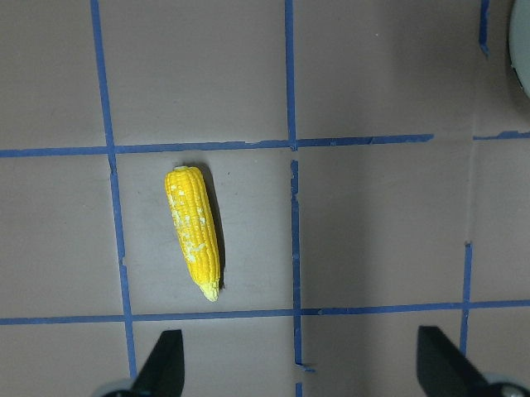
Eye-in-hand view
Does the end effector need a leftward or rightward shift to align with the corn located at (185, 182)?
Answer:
Left.
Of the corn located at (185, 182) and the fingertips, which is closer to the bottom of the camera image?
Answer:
The fingertips.
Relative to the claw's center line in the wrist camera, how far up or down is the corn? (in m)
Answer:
0.044 meters up.
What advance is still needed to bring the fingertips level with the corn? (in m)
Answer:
0.310 meters.
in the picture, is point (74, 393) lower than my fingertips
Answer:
Yes.
